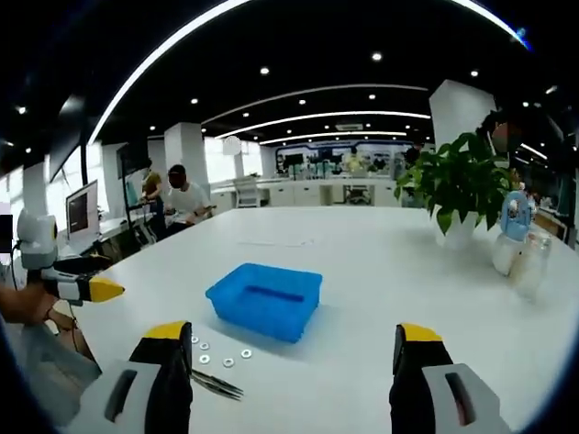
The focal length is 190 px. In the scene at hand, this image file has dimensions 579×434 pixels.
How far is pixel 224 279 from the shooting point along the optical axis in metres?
0.33

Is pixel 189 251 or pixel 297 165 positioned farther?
pixel 297 165

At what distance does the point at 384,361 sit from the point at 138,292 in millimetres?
548

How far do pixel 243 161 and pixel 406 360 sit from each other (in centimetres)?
550.2

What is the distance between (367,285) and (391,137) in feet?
17.37

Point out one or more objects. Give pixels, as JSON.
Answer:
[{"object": "clear jar", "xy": [536, 260]}, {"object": "pale bottle", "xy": [514, 228]}]

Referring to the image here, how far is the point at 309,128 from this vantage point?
4854 millimetres

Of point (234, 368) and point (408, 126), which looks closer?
point (234, 368)

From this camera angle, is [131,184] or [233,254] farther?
[131,184]

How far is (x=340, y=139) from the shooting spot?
4.77m

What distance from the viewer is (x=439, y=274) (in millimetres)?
333

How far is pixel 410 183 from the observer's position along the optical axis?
51.6 cm

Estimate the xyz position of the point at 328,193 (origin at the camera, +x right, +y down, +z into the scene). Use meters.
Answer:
(0.615, -0.386, 3.058)

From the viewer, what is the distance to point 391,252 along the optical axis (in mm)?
476

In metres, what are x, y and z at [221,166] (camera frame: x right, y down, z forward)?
(-1.963, -1.485, 5.274)

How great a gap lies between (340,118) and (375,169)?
1579 millimetres

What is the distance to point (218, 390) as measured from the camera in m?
0.15

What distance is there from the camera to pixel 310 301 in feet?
0.84
